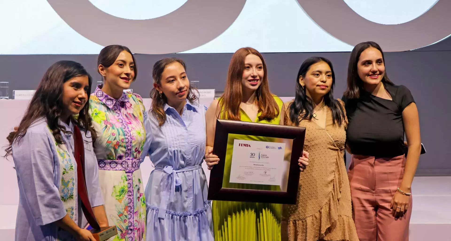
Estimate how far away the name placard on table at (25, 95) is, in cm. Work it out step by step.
Opposite edges: (12, 94), (33, 94)
True span ≈ 20.4 cm
Apparent span = 33 - 12 = 21 px
Focal length ≈ 370 px
Distance = focal length · true span / apparent span = 370 · 20.4 / 21 = 359.4 cm
